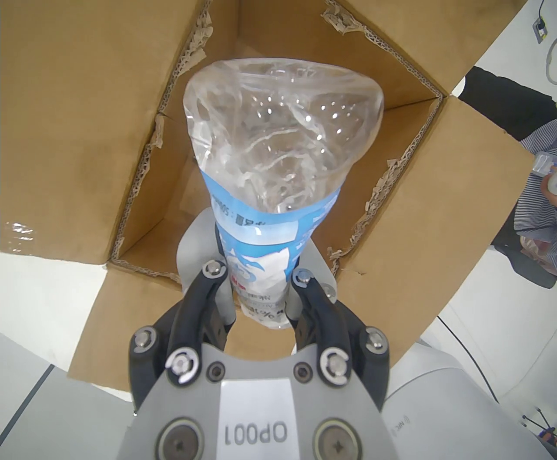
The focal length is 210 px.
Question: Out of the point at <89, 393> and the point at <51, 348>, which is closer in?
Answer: the point at <51, 348>

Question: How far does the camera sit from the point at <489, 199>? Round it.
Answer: That's 20 cm.

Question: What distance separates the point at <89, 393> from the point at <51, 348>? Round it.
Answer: Estimated: 43 cm.

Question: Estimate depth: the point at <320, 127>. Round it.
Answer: The depth is 8 cm.

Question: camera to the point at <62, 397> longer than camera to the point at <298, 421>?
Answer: Yes.

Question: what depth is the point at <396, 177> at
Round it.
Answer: Maybe 22 cm.

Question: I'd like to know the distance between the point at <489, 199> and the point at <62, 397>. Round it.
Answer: Straight line: 112 cm.

